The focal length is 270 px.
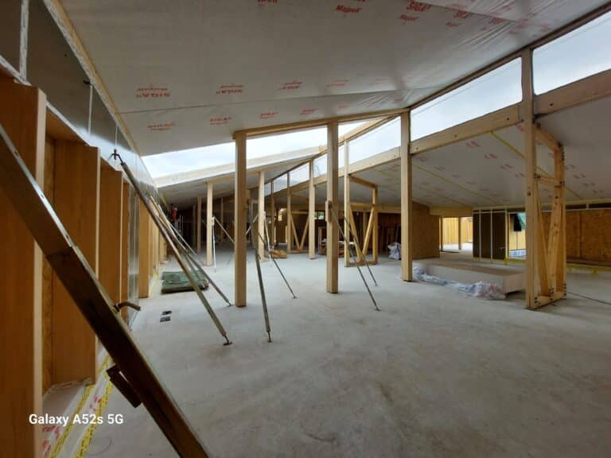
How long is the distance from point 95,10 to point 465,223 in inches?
725

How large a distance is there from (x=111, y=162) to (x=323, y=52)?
78.1 inches

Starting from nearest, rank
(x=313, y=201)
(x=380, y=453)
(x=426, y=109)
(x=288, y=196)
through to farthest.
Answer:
(x=380, y=453) → (x=426, y=109) → (x=313, y=201) → (x=288, y=196)

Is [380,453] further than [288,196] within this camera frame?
No

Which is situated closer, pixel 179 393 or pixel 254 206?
pixel 179 393

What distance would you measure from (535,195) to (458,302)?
1.74 metres

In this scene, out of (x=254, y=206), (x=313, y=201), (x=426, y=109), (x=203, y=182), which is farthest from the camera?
(x=254, y=206)

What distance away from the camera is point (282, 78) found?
8.23ft

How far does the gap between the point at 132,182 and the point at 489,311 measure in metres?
4.22

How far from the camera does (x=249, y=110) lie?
308 centimetres

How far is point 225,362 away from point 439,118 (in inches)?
197

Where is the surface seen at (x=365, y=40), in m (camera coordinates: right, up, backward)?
(0.50, 1.56, -2.21)

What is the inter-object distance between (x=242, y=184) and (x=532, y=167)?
3854 millimetres

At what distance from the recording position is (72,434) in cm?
129

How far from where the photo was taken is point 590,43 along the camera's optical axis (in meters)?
2.96

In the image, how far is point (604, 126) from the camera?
3.44 metres

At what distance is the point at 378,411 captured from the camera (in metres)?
1.55

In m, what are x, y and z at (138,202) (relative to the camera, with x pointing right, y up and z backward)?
(-2.32, 0.37, -3.71)

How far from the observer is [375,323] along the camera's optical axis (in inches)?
117

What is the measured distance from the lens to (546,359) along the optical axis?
2.18 meters

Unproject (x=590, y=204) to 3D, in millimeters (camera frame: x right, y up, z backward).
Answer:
(6806, 579, -6371)

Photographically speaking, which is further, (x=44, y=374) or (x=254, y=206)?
(x=254, y=206)

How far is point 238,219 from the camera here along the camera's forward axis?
141 inches
